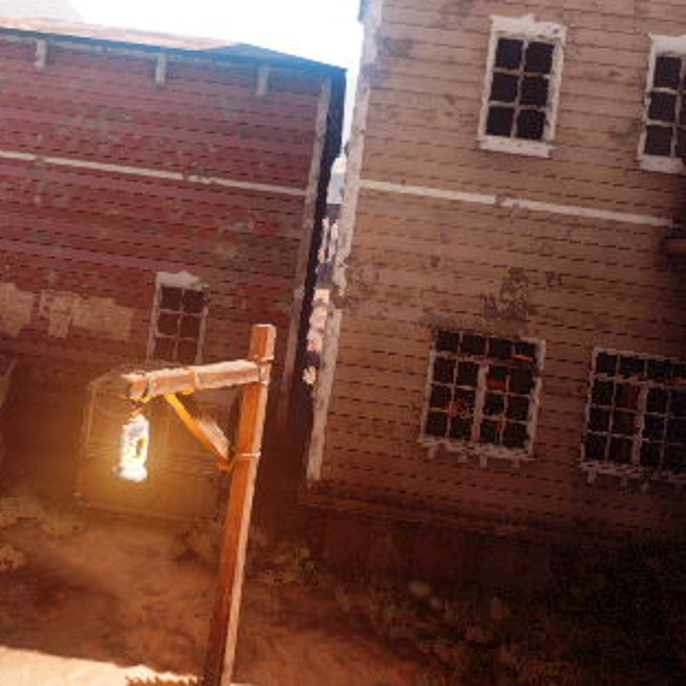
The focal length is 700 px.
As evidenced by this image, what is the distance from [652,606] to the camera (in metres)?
9.15

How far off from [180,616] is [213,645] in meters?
1.74

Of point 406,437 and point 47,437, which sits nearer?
point 406,437

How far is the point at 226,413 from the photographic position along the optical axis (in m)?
10.1

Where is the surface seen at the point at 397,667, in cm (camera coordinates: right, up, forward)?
(52, -321, 780)

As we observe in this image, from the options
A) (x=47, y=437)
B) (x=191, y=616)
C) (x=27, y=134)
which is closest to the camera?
(x=191, y=616)

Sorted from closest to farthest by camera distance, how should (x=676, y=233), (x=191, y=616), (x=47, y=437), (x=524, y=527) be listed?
(x=191, y=616) → (x=676, y=233) → (x=524, y=527) → (x=47, y=437)

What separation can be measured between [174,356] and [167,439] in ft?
7.76

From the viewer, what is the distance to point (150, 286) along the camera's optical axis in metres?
11.9

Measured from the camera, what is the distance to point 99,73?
37.2ft

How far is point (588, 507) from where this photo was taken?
31.0ft

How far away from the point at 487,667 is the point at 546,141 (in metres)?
6.00

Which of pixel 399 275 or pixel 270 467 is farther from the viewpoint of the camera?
pixel 270 467

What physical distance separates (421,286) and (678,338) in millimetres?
3248

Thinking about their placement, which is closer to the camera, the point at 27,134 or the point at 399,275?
the point at 399,275

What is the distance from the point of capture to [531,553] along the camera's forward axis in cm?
962

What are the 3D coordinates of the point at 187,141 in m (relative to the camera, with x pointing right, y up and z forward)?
(-2.69, 3.49, 11.52)

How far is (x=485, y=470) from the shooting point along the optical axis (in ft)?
30.7

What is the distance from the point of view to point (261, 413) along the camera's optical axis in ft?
20.5

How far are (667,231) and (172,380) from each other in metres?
6.75

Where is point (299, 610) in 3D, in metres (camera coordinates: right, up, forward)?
(-0.54, -2.96, 8.58)

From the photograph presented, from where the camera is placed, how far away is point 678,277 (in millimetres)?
9061

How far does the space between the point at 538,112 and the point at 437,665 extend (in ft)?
22.6
